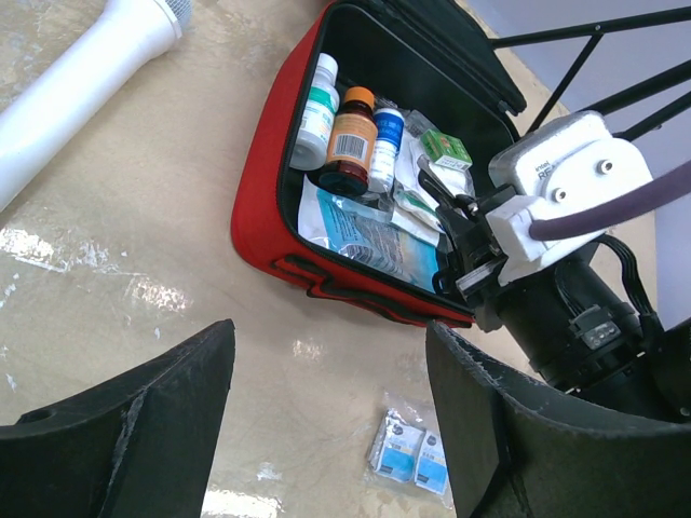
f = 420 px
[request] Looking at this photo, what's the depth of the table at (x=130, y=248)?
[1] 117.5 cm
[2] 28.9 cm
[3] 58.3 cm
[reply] 2
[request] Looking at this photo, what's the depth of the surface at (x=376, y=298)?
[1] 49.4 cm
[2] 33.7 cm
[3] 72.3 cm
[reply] 2
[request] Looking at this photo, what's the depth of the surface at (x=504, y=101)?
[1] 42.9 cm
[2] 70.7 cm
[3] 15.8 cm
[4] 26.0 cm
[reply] 1
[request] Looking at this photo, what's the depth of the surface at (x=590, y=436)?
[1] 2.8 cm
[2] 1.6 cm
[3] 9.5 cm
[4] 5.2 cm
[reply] 4
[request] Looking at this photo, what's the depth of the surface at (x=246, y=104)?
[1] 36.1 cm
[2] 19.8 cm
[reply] 1
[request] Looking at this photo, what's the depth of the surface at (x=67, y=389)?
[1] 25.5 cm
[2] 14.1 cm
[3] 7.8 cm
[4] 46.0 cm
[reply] 1
